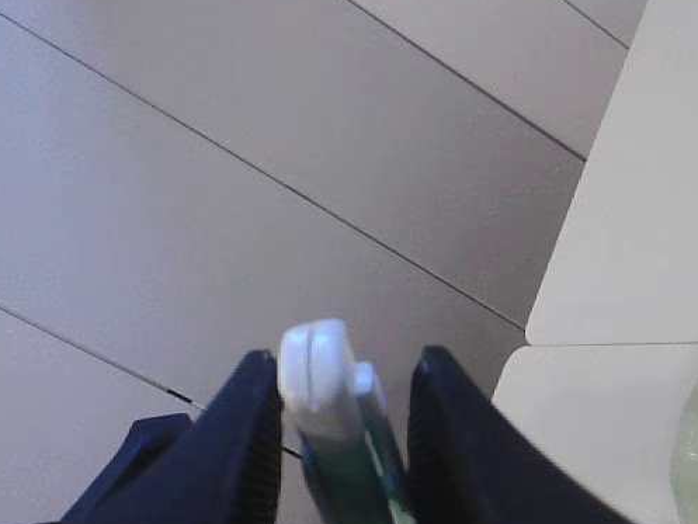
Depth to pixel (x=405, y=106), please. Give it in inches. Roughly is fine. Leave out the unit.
51

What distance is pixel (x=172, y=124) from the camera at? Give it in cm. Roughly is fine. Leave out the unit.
116

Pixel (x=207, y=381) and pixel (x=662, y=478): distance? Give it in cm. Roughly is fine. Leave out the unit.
78

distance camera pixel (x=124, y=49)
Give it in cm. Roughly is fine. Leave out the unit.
114

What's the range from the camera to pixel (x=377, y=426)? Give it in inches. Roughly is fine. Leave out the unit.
4

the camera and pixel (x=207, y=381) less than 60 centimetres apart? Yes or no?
No

